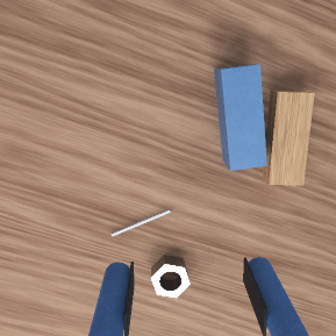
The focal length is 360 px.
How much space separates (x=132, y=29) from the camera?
13.54 inches

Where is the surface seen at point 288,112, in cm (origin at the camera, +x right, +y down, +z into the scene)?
(12.0, -5.5, 35.0)

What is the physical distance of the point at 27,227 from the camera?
396 mm

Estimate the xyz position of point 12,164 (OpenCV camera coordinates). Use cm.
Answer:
(-16.1, -0.4, 37.6)

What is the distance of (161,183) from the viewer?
38.8 centimetres

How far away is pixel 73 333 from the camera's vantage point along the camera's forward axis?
435mm

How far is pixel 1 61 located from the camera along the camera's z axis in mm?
348

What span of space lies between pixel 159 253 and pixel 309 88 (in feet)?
0.798

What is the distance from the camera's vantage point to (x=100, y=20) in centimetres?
34.1

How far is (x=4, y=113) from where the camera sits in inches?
14.24

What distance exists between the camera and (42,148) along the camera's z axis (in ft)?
1.223

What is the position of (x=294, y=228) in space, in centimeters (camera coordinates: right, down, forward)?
(14.6, 6.9, 40.9)

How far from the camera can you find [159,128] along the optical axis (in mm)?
372
